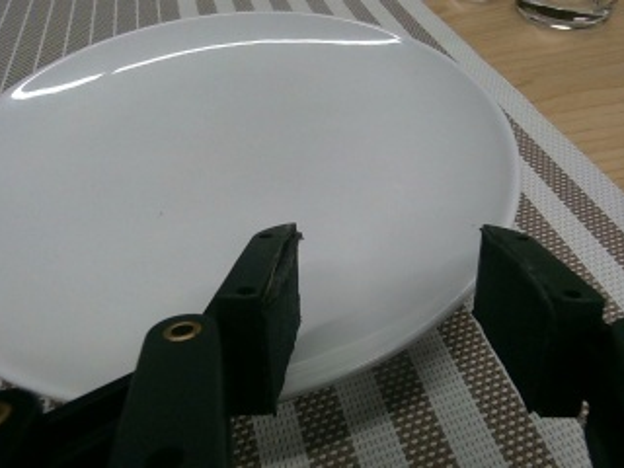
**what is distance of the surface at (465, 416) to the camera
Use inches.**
I'd estimate 5.3 inches.

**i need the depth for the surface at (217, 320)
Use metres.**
It's roughly 0.075 metres from the lens.

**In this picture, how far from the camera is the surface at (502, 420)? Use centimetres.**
About 13.4 centimetres.

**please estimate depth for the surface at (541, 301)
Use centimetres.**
Maybe 7.1 centimetres.

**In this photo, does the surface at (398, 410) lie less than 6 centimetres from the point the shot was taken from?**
No

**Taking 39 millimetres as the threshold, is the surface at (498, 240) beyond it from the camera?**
Yes

